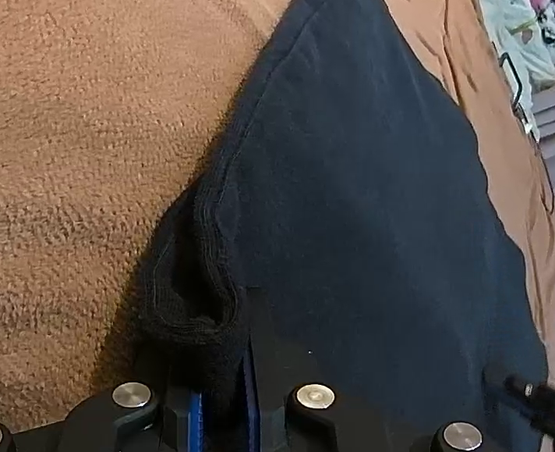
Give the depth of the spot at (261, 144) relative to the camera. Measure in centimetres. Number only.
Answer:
14.8
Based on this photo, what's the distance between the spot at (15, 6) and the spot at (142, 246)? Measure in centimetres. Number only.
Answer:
6.3
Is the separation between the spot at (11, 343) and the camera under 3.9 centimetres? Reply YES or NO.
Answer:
NO
